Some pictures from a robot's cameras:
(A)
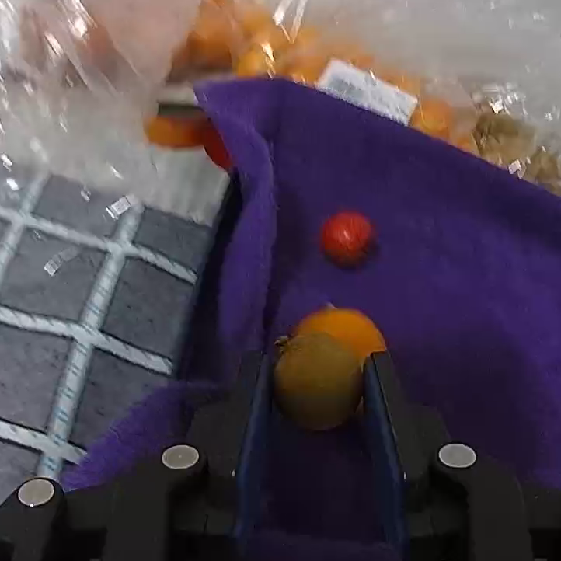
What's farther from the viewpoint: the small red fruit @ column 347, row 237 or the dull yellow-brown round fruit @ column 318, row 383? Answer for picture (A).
small red fruit
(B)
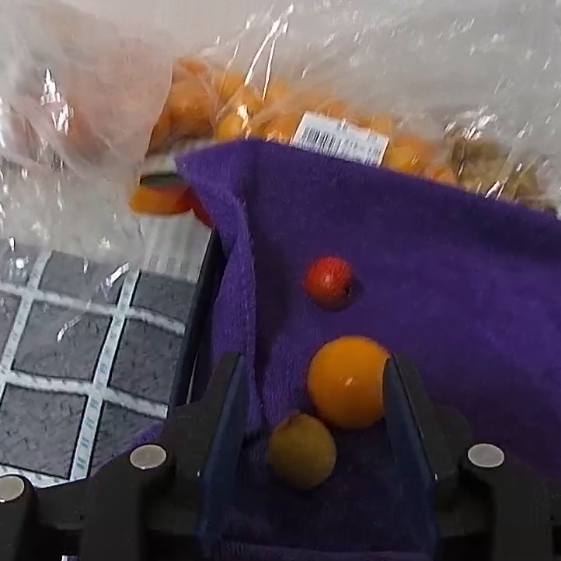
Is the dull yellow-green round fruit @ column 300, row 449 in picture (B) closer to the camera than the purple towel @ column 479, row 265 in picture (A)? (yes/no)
yes
